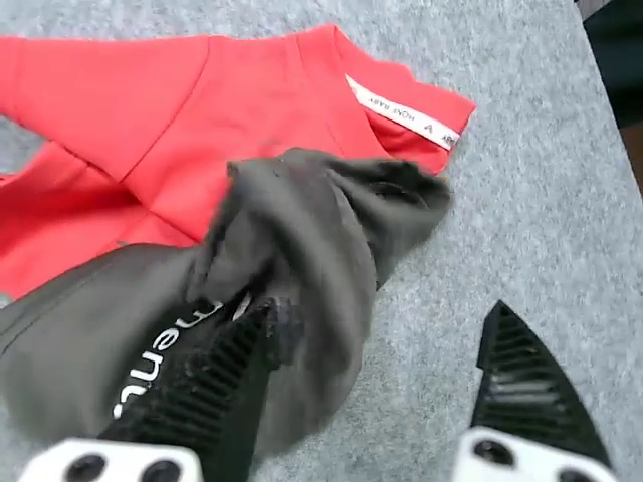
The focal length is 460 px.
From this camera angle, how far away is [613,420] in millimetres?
293

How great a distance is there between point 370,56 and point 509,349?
0.229 metres

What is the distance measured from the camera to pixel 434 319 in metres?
0.273

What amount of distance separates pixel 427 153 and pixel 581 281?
0.463 ft

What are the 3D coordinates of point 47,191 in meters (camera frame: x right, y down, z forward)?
(-0.118, -0.020, 0.206)

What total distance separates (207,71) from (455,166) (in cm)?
16.2

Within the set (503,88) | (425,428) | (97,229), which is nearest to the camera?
(97,229)

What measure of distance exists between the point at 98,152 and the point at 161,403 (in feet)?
0.505

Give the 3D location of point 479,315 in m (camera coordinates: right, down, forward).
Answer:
(0.104, 0.049, 0.280)

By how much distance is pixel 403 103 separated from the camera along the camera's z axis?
25.2 cm

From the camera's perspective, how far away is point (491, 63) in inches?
12.19

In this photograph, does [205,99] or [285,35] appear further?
[285,35]

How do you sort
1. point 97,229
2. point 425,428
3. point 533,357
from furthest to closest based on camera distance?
point 425,428
point 97,229
point 533,357

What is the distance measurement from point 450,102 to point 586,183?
0.429 feet

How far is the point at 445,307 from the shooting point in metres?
0.276

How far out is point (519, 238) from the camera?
0.972ft

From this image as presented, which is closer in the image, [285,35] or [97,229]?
[97,229]

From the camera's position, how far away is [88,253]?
0.215 metres

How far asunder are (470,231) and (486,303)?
4.6cm

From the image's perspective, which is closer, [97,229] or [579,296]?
[97,229]

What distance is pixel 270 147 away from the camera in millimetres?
233

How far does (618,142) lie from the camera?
12.90 inches

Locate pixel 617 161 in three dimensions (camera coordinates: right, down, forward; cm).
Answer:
(21.7, -5.3, 32.4)
